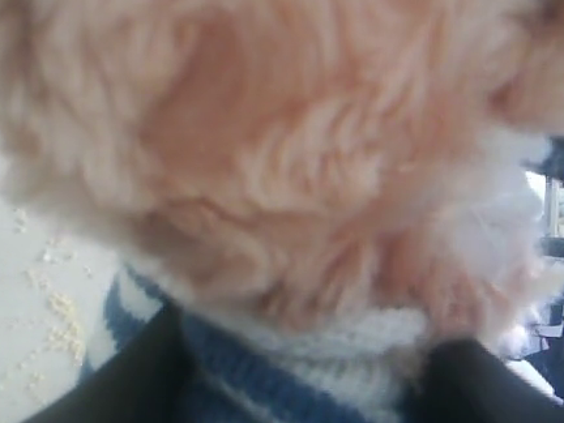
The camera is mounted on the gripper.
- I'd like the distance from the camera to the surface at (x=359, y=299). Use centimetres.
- ~8.5 cm
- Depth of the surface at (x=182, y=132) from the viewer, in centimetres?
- ~8.1 cm
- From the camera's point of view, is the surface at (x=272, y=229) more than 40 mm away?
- Yes
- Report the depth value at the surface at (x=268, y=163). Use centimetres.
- ~8.0 cm
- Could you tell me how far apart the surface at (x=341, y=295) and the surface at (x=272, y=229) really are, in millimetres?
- ~13 mm
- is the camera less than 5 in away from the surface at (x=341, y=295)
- Yes
